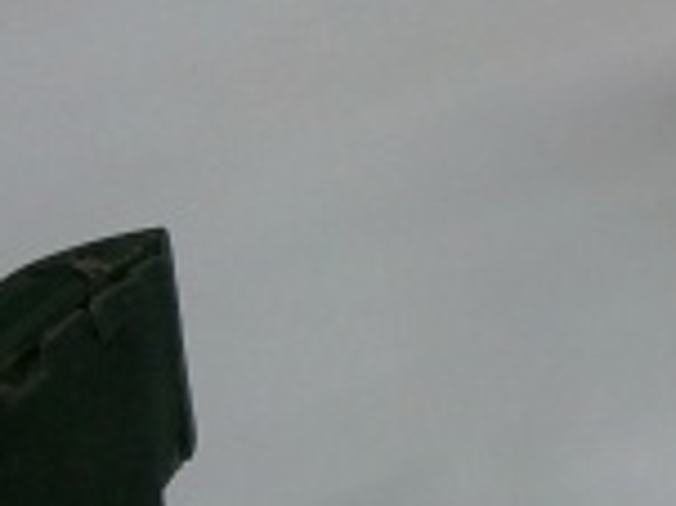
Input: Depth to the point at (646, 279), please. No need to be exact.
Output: Roughly 22 cm from the viewpoint.
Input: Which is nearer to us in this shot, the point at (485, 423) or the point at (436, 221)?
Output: The point at (485, 423) is in front.
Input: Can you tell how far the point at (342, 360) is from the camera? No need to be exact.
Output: Somewhere near 22 cm.
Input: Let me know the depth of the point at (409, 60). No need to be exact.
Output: 30 cm or so.
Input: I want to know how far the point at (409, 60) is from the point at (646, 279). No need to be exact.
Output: Approximately 12 cm.
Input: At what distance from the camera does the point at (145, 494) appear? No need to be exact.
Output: About 9 cm from the camera.
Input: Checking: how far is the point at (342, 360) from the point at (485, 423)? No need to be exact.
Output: 4 cm
